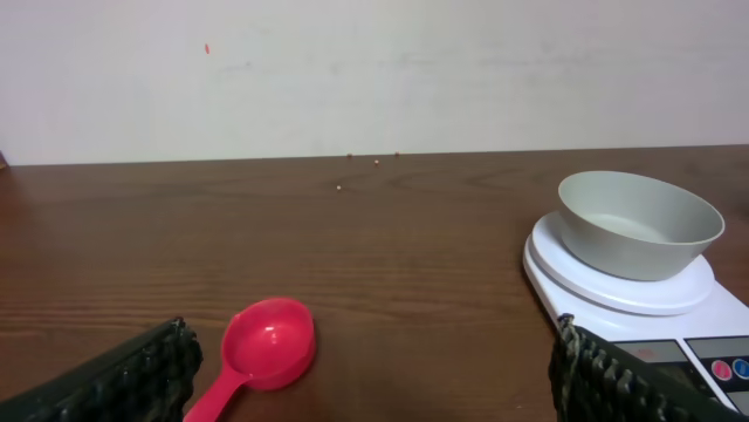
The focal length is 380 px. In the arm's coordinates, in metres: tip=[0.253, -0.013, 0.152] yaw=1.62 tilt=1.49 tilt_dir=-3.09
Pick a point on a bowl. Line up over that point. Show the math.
Bowl: pixel (640, 226)
Where the gripper would land: below the picture
Error right in the picture ≈ 0.242 m
Error up in the picture ≈ 0.228 m
Picture right, in the arm's axes = (cos(yaw), sin(yaw)) = (cos(1.62), sin(1.62)) = (-0.049, 0.999)
Picture up, in the arm's axes = (-sin(yaw), cos(yaw)) = (-0.999, -0.049)
Move = error right · picture right + error up · picture up = 0.242 · (-0.049, 0.999) + 0.228 · (-0.999, -0.049) = (-0.240, 0.231) m
New position = tip + move = (0.253, -0.013) + (-0.240, 0.231) = (0.013, 0.218) m
Distance to move = √((-0.240)² + 0.231²) = 0.333 m
Lined up before the move (within 0.02 m)? 0.333 ≥ 0.02, so no
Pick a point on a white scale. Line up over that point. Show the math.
White scale: pixel (674, 320)
Where the gripper would land: below the picture
Error right in the picture ≈ 0.220 m
Error up in the picture ≈ 0.135 m
Picture right, in the arm's axes = (cos(yaw), sin(yaw)) = (cos(1.62), sin(1.62)) = (-0.049, 0.999)
Picture up, in the arm's axes = (-sin(yaw), cos(yaw)) = (-0.999, -0.049)
Move = error right · picture right + error up · picture up = 0.220 · (-0.049, 0.999) + 0.135 · (-0.999, -0.049) = (-0.146, 0.213) m
New position = tip + move = (0.253, -0.013) + (-0.146, 0.213) = (0.107, 0.200) m
Distance to move = √((-0.146)² + 0.213²) = 0.258 m
Lined up before the move (within 0.02 m)? 0.258 ≥ 0.02, so no
